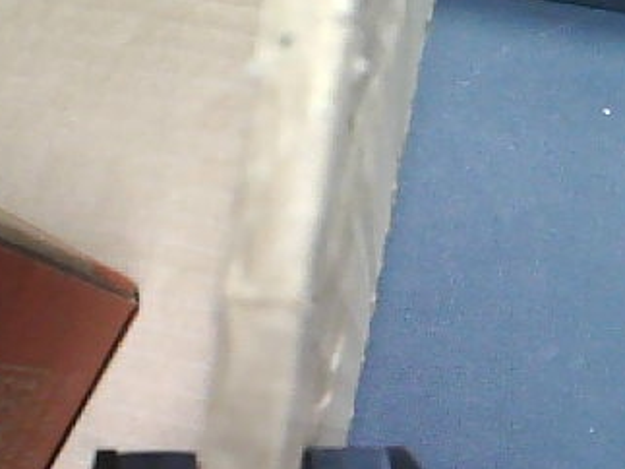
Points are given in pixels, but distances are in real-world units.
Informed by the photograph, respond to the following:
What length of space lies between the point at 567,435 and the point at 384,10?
1.568 ft

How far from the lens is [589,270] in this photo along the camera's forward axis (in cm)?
57.7

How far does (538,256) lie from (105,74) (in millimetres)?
381

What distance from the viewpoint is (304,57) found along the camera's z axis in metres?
0.082

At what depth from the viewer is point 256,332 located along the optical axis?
8.2cm

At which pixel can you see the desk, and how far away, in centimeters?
[598,312], 56.1 centimeters

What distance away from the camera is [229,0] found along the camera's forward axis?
0.928 ft

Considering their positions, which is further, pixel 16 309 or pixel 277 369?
pixel 16 309

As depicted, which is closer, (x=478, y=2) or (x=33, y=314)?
(x=33, y=314)

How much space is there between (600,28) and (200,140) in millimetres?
585

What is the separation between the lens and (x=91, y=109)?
28.1 cm

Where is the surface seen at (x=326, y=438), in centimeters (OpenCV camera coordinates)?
(0.2, 2.7, 12.4)

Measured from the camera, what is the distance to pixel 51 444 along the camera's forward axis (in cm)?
24.1

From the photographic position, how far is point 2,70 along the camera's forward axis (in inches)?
11.27

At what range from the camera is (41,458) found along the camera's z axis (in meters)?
0.239

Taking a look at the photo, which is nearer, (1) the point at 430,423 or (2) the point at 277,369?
(2) the point at 277,369

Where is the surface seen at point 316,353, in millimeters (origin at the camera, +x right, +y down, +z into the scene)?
(0, 12, 95)

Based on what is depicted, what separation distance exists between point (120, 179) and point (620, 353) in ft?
1.184
